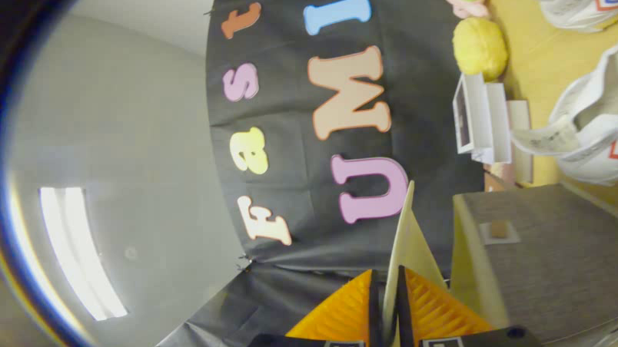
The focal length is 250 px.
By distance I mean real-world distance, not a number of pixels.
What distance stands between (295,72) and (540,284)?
110.8 cm

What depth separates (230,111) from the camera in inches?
49.02

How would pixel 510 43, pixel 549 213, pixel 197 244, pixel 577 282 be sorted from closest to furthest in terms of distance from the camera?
pixel 577 282, pixel 549 213, pixel 510 43, pixel 197 244

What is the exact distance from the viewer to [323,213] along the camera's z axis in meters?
1.150

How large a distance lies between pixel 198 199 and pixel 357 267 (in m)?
1.199

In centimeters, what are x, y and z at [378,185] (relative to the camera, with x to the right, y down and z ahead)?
(28.0, 5.6, 99.4)

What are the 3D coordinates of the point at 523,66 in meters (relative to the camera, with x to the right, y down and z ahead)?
(0.361, -0.232, 0.287)

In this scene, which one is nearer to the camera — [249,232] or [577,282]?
[577,282]

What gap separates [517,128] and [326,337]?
1.543 ft

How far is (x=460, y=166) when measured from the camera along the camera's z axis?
32.23 inches

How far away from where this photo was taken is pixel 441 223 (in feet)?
2.977

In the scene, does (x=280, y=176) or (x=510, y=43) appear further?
(x=280, y=176)

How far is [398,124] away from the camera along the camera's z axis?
2.907ft

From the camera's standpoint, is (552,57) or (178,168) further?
(178,168)

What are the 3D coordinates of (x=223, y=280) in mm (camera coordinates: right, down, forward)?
(-669, 838, 1578)

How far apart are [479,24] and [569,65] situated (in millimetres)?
282

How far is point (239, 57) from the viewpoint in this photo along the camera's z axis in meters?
1.132

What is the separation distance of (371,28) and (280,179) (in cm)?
85.6

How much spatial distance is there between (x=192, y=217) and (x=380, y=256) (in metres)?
1.283

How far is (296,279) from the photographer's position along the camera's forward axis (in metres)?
1.214

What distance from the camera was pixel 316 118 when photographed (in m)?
1.031

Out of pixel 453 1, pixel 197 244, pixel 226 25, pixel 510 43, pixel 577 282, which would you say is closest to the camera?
pixel 577 282

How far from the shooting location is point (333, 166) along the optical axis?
105.9 cm
